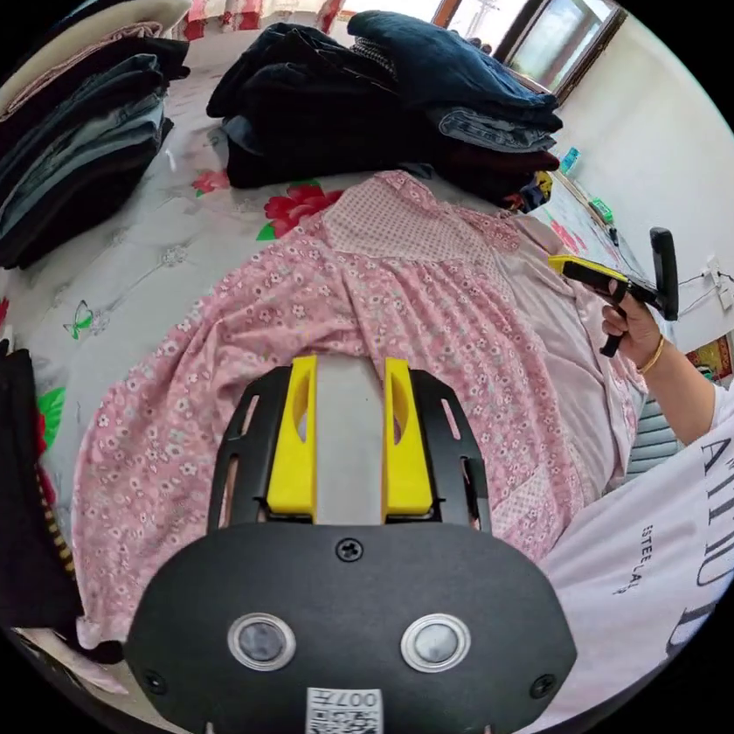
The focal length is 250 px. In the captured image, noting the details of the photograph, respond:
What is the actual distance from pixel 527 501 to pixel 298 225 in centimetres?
43.1

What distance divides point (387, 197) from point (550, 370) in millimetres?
319

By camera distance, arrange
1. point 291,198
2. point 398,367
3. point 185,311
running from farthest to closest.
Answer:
point 291,198
point 185,311
point 398,367

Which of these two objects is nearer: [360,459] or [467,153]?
[360,459]

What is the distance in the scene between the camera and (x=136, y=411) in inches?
5.83

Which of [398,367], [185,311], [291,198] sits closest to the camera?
[398,367]

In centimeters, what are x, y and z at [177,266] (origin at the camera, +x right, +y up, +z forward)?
(-20.6, 10.9, 20.7)

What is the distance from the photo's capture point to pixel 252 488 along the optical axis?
0.205 feet

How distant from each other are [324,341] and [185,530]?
210 millimetres

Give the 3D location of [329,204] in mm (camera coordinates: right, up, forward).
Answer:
(-48, 218, 287)

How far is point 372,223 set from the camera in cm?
26.6

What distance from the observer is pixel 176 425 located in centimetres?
16.8

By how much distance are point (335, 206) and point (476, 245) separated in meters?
0.205

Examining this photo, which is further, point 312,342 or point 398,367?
point 312,342

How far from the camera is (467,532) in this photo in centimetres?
5.1

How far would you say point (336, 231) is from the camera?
253 millimetres

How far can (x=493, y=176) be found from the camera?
13.73 inches

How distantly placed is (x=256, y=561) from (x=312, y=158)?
397 mm

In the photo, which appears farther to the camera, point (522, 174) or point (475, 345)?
point (522, 174)

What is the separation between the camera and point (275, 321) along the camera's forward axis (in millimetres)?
212

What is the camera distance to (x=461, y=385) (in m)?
0.239

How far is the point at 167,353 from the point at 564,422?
18.26 inches

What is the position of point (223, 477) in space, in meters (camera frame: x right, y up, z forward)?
(-0.044, -0.035, 0.065)
